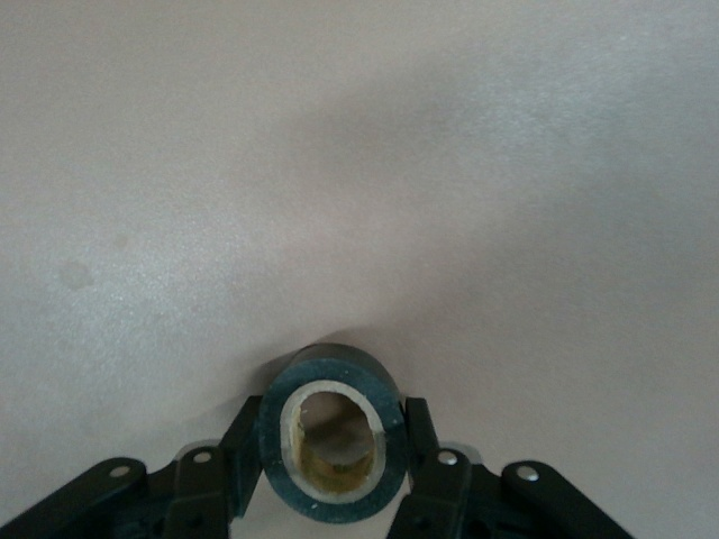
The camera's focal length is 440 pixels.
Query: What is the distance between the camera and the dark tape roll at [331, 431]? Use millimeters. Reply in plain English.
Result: The depth of the dark tape roll at [331, 431] is 161 millimeters.
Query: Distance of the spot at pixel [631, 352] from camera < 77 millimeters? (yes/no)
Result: No.
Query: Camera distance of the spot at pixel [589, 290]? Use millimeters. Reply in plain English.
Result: The spot at pixel [589, 290] is at a depth of 159 millimeters.
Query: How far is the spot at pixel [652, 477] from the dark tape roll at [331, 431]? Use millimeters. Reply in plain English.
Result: The actual distance between the spot at pixel [652, 477] and the dark tape roll at [331, 431] is close to 129 millimeters.
